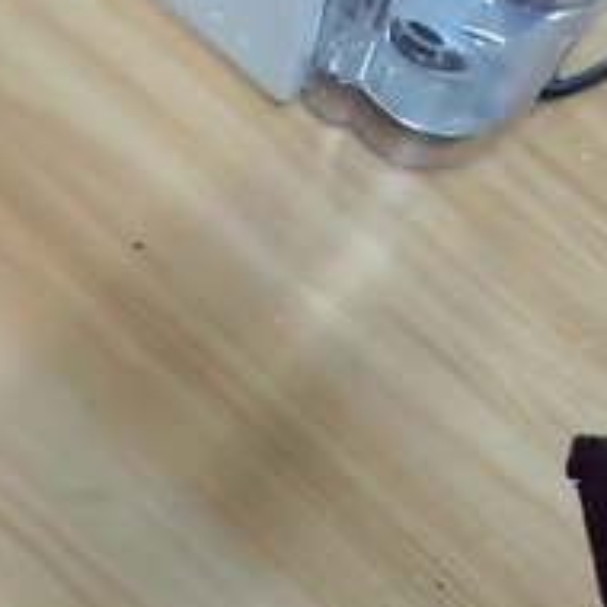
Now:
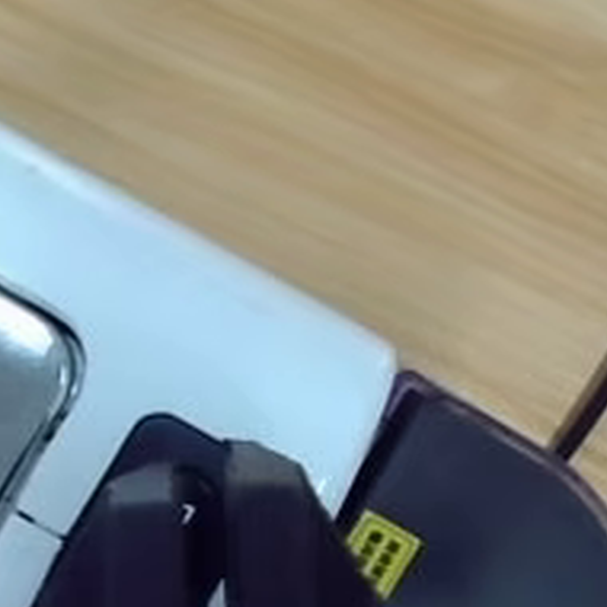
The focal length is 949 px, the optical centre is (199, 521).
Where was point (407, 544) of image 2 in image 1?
out of view
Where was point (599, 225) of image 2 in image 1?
out of view
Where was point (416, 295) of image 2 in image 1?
out of view
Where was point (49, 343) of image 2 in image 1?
out of view
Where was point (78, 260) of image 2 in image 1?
out of view
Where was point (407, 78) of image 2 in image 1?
out of view
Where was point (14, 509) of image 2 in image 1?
out of view
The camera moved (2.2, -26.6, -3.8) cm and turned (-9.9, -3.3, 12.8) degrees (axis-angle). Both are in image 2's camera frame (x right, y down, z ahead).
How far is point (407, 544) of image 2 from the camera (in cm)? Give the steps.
Match in image 1: out of view, so can't triangulate
Depth ≈ 17.9 cm
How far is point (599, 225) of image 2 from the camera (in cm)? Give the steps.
Match in image 1: out of view, so can't triangulate
Depth ≈ 33.9 cm
